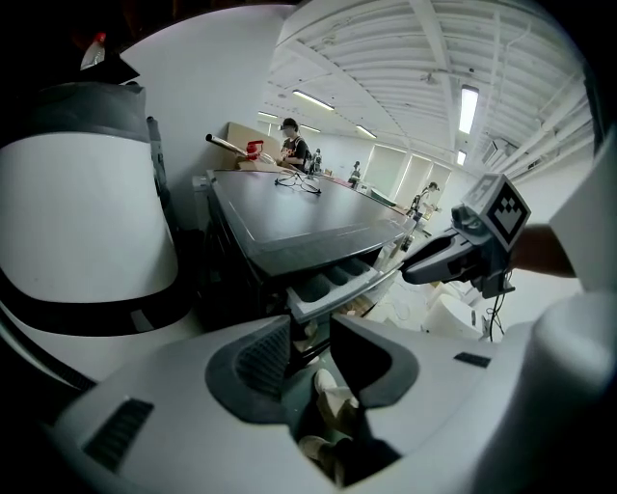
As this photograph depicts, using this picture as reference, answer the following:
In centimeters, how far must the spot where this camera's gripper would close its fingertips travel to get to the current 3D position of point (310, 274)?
5.0

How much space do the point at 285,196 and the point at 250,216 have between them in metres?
0.144

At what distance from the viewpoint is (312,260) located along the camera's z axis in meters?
0.159

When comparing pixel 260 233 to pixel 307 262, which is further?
pixel 260 233

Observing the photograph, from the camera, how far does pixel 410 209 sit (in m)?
4.169

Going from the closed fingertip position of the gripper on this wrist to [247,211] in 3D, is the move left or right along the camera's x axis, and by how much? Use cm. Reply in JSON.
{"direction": "left", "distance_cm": 10.7}

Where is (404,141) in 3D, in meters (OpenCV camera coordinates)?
(3.332, -3.697, 3.891)

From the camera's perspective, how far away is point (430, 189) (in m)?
4.149

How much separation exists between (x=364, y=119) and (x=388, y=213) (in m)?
5.047

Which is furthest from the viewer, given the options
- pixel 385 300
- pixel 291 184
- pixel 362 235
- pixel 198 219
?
pixel 385 300

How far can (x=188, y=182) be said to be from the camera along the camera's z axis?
1.023 meters

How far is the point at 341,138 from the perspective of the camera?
5233 mm

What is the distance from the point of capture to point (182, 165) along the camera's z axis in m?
0.905

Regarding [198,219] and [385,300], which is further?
[385,300]

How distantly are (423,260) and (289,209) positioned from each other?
0.239m

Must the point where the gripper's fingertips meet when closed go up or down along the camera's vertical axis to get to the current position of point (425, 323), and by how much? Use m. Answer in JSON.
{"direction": "down", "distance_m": 0.834}

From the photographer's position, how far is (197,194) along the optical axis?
2.596 ft

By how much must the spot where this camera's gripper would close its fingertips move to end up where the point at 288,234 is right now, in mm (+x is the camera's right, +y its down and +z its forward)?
(-35, -70, 82)

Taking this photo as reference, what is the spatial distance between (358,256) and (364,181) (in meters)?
6.455

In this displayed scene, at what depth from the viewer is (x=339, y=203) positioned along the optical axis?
1.290ft

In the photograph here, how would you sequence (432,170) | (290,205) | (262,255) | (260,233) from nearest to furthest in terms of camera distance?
1. (262,255)
2. (260,233)
3. (290,205)
4. (432,170)

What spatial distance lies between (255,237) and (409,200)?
20.698 feet

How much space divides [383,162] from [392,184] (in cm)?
98.1

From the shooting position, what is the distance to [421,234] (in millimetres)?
4130

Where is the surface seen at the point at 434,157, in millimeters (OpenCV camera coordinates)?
(4601, -3285, 3863)

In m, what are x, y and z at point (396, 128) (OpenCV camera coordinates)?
(2.639, -3.564, 3.275)

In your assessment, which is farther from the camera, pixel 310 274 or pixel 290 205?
pixel 290 205
